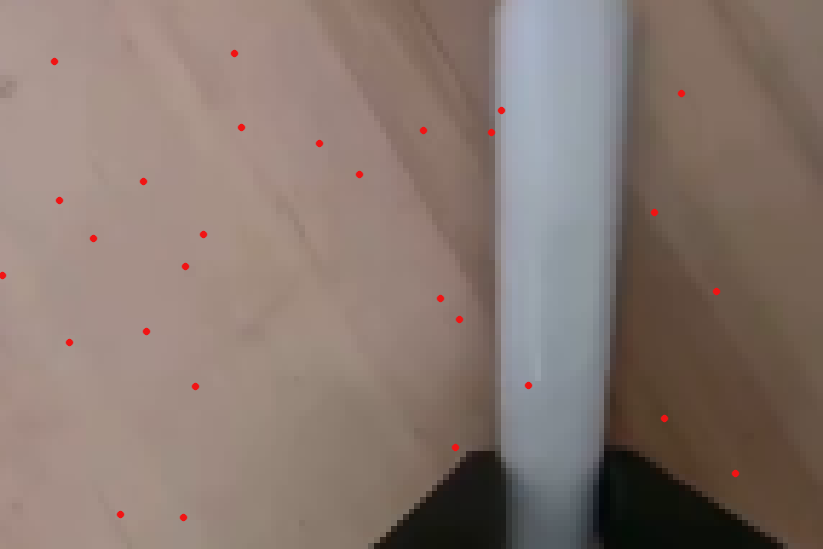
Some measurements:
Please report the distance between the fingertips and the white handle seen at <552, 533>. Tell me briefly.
The gap between the jaw tips and the white handle seen at <552, 533> is about 12mm.

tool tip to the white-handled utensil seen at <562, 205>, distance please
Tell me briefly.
Straight-line range from the fingertips to the white-handled utensil seen at <562, 205>: 40mm.

